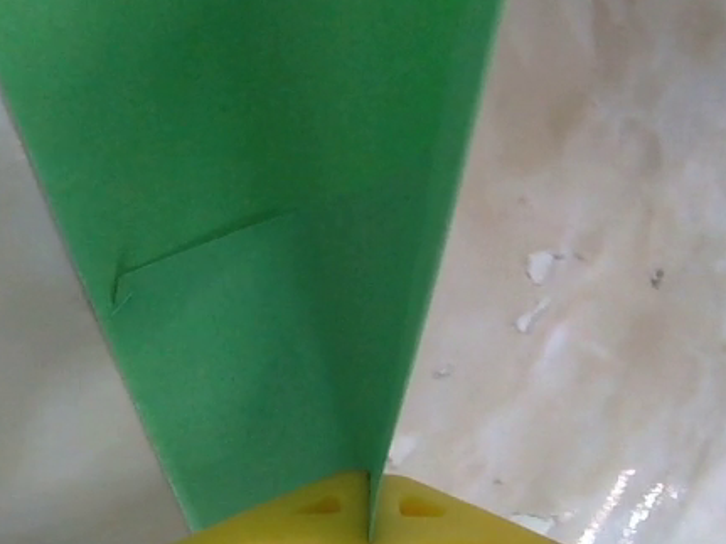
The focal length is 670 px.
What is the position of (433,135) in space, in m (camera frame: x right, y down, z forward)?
(0.013, -0.024, 0.118)

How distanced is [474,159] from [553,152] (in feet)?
0.07

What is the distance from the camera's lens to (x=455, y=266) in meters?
0.12

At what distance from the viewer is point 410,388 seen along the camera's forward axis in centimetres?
11.8

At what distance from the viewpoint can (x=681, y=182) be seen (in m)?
0.16

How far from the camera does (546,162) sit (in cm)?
13.5

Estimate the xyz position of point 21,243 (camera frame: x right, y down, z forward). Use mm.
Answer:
(-42, -4, 81)

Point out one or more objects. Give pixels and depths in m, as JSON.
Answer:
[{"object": "folded sheet", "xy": [260, 110], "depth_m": 0.097}]

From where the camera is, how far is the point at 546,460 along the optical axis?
14.1 centimetres

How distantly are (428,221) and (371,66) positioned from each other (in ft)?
0.09

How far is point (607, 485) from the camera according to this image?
0.15m

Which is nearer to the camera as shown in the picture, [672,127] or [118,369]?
[118,369]

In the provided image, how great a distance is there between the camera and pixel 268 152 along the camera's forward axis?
3.87 inches

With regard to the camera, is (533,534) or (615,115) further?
(615,115)

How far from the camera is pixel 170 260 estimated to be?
9.1cm

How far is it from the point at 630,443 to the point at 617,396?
0.55 inches

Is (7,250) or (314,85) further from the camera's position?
(314,85)
